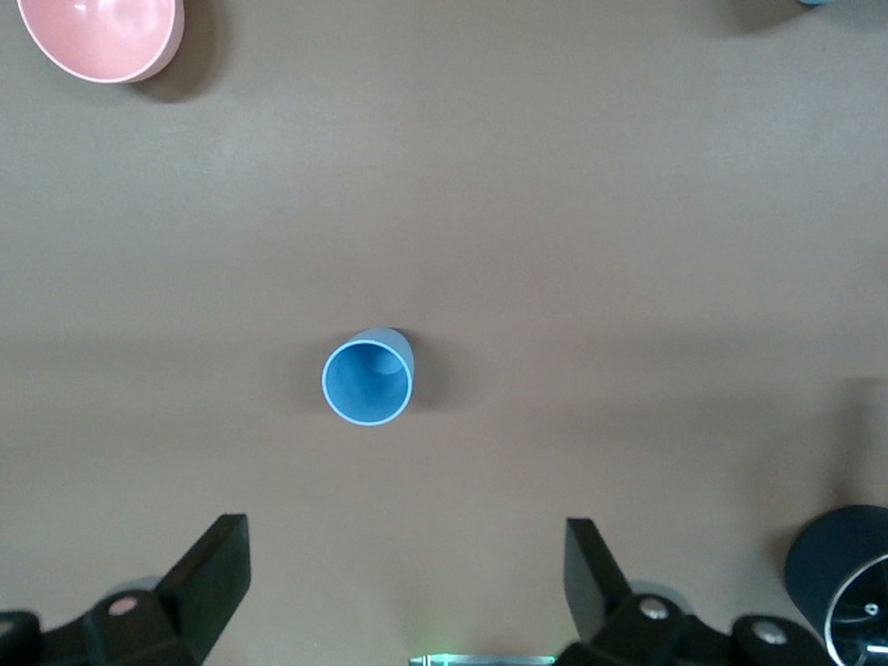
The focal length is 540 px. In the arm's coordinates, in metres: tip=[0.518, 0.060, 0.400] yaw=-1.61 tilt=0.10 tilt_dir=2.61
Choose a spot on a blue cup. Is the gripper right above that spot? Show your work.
Blue cup: at (368, 373)
Spot straight below the gripper: (451, 315)
Offset right in the picture ≈ -0.084 m
Offset up in the picture ≈ -0.057 m
Picture right, in the arm's axes = (cos(yaw), sin(yaw)) = (cos(-1.61), sin(-1.61)) = (-0.039, -0.999)
Picture up, in the arm's axes = (-sin(yaw), cos(yaw)) = (0.999, -0.039)
Move = offset right × picture right + offset up × picture up = -0.084 × (-0.039, -0.999) + (-0.057) × (0.999, -0.039) = (-0.054, 0.086) m
Target = tip + move = (0.518, 0.060) + (-0.054, 0.086) = (0.464, 0.146) m
Length of the move = √((-0.054)² + 0.086²) = 0.102 m
Lined up (within 0.02 m)? 0.102 ≥ 0.02, so no
